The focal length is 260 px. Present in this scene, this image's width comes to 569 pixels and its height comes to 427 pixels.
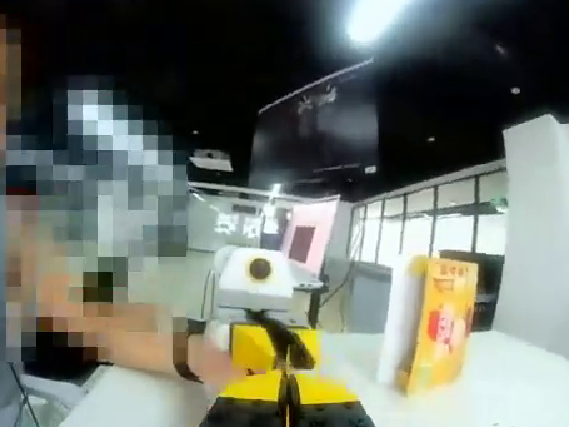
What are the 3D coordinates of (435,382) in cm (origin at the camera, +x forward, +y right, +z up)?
(35.1, 28.0, -29.9)

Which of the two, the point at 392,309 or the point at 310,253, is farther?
the point at 310,253

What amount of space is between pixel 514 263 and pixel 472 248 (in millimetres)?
1431

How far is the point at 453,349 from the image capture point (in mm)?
373

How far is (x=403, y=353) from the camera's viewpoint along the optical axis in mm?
380

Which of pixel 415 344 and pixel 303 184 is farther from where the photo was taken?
pixel 303 184

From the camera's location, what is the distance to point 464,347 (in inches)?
15.18

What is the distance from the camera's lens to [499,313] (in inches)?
73.09

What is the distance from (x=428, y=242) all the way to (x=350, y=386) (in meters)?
4.472

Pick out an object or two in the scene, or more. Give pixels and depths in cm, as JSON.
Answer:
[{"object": "yellow carton", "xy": [440, 322], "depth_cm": 36.9}]

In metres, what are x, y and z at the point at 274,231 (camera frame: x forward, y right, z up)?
(4.997, -0.189, -0.332)

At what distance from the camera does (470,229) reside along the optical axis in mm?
3266

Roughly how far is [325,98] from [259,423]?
2.693 feet

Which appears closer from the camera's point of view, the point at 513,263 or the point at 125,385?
the point at 125,385

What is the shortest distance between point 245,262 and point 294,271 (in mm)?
568

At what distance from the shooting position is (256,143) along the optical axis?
1042 mm

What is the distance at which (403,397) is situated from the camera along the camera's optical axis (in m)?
0.331

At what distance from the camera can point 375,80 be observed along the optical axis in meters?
0.621
